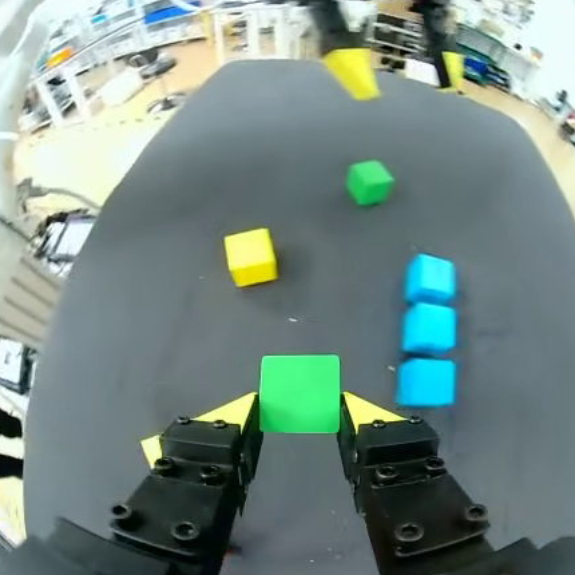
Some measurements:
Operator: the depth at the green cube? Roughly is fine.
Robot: 10 centimeters
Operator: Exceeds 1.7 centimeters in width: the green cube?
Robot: Yes
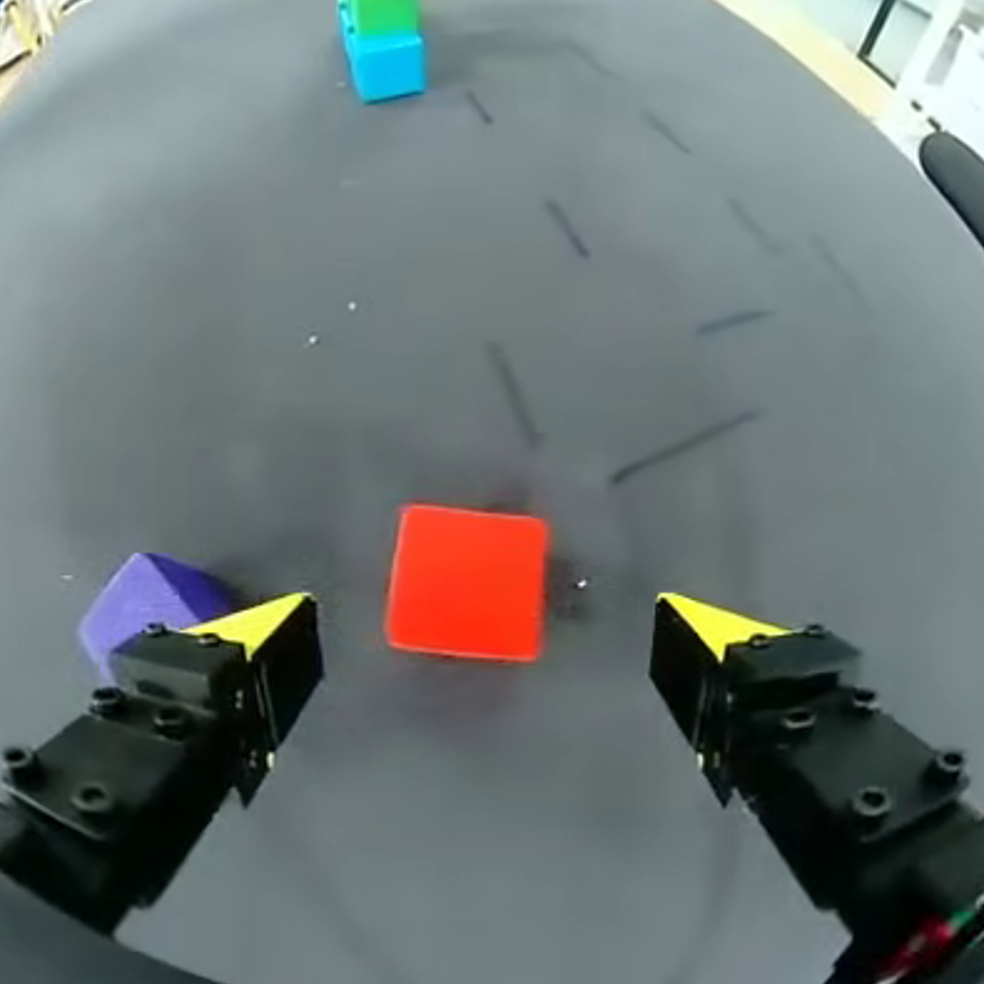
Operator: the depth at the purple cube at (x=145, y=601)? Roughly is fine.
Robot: 9 centimeters
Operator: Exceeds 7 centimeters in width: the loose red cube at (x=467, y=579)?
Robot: No
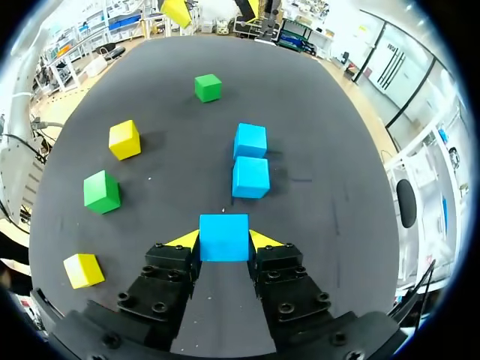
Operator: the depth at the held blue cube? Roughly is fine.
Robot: 9 centimeters
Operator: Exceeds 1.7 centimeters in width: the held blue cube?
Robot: Yes
